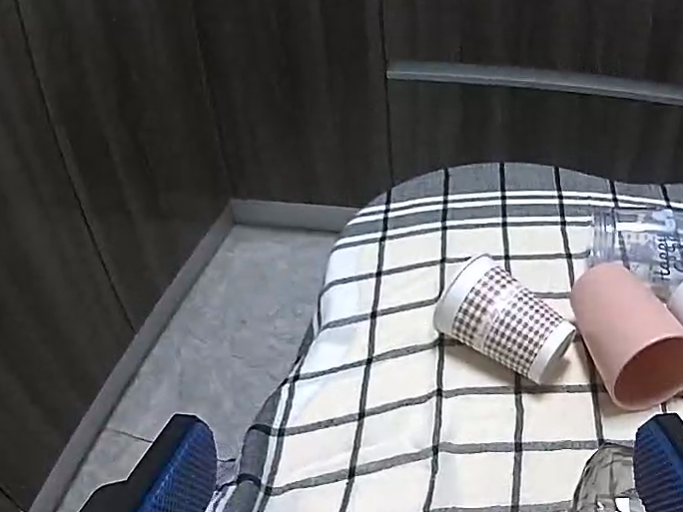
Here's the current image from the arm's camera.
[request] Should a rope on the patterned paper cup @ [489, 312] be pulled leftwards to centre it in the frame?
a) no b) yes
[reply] b)
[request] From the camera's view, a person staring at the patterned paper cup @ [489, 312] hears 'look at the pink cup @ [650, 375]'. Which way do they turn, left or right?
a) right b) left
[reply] a)
